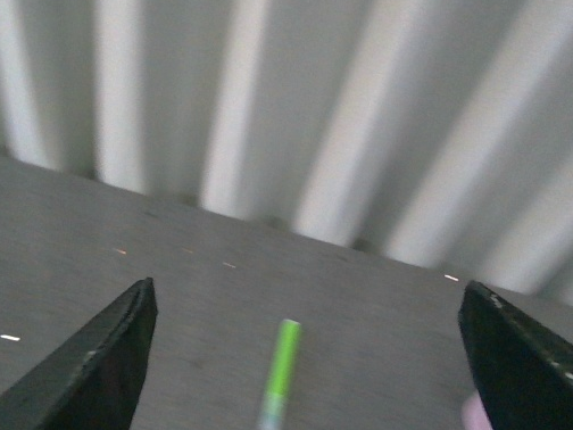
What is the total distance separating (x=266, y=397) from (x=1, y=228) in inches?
15.79

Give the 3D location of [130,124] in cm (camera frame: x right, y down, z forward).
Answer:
(-20.8, -12.0, 58.9)

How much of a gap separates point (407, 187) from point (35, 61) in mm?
519

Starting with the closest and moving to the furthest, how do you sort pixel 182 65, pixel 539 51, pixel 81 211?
pixel 539 51 → pixel 182 65 → pixel 81 211

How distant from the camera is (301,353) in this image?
52.8cm

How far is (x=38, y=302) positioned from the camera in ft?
1.624

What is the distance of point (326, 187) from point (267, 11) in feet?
0.793

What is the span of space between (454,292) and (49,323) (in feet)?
1.786

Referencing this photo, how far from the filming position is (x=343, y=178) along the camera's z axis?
1.962ft

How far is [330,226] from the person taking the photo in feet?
2.133

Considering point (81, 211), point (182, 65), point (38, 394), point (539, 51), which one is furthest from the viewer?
point (81, 211)

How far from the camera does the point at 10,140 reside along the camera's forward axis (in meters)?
0.616

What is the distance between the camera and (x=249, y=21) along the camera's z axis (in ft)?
1.590

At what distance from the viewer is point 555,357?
7.8 cm

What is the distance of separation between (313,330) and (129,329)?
1.632ft

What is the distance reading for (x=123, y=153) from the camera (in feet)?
2.028

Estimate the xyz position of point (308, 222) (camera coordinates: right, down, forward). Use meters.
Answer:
(0.032, 0.011, 0.671)

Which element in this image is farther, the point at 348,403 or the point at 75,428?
the point at 348,403

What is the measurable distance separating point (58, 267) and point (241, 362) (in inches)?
9.91

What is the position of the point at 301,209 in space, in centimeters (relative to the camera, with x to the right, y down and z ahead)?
(2.2, -0.8, 66.9)

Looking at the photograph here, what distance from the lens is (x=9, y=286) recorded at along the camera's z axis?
0.502 meters

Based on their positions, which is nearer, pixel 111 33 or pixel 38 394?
pixel 38 394

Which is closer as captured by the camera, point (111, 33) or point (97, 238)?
point (111, 33)
